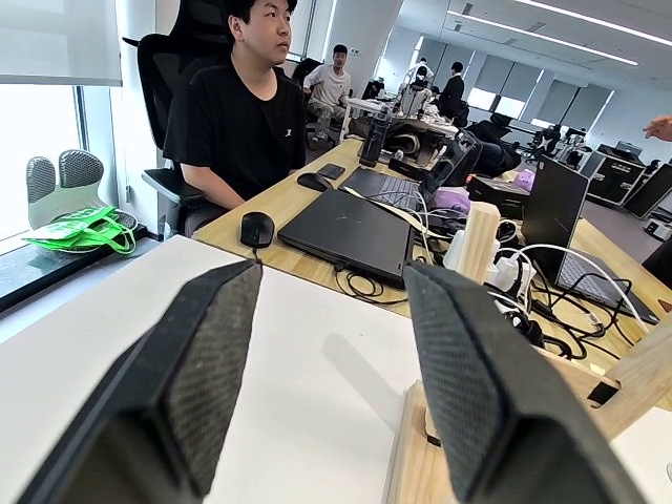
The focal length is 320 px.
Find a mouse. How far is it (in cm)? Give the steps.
Pixel: (257, 226)
Endpoints: (240, 230), (274, 230)
Size in the image = 274 − 240 = 34 px
True size ≈ 5.8 cm
Depth = focal length × true size ÷ size in the image = 320 × 5.8 ÷ 34 = 54.6 cm
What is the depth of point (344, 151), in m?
1.419
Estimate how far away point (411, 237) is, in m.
0.726
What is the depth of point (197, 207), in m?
0.978
